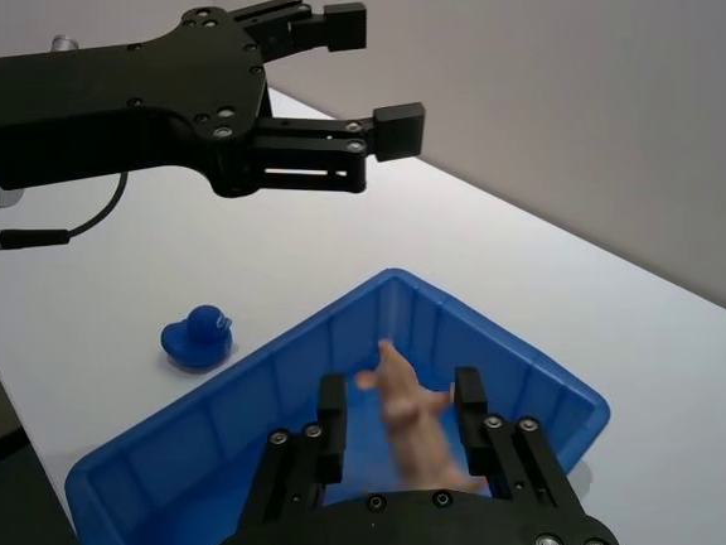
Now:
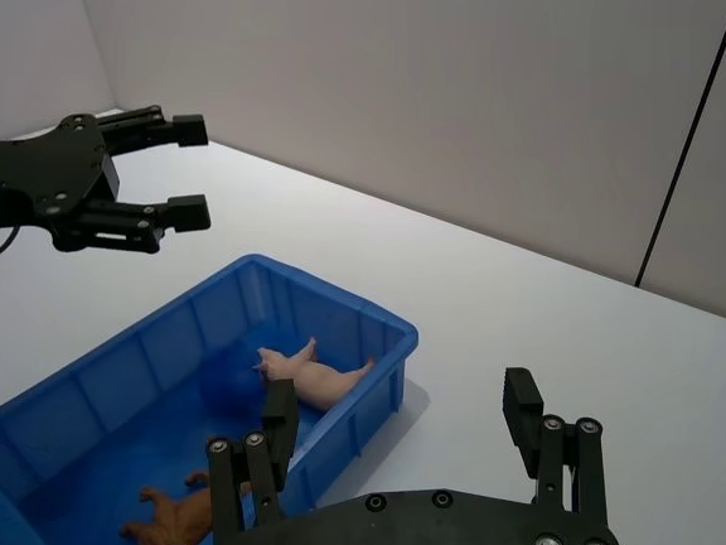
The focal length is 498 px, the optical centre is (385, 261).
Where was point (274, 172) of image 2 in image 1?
hidden
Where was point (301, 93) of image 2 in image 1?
[439, 79]
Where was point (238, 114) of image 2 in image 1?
[359, 91]
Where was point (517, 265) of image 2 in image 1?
[680, 314]
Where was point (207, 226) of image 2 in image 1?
moved
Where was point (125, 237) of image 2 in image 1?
moved
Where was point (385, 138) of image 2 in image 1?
[532, 141]
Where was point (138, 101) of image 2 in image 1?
hidden
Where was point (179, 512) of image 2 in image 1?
out of view
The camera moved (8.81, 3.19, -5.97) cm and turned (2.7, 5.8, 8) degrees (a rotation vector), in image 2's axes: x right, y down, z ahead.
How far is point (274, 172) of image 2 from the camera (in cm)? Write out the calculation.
In image 1: hidden, so can't triangulate
Depth by eye ≈ 73.0 cm
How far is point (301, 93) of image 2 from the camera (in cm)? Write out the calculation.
In image 1: (439, 79)
Lens distortion: small
Corrected for the turn = (439, 79) rotated by (-2.7, -5.8, -8) degrees = (364, 104)
Parallax in x = 364 - 301 = 63 px
Pixels from centre = 364 - 385 = -21 px
Depth = (focal length * move right - pixels from centre * move ahead) / parallax = (498 * 8.81 - (-21) * (-5.97)) / 63 = (4387.38 - 125.37) / 63 = 4262.01 / 63 = 67.7 cm
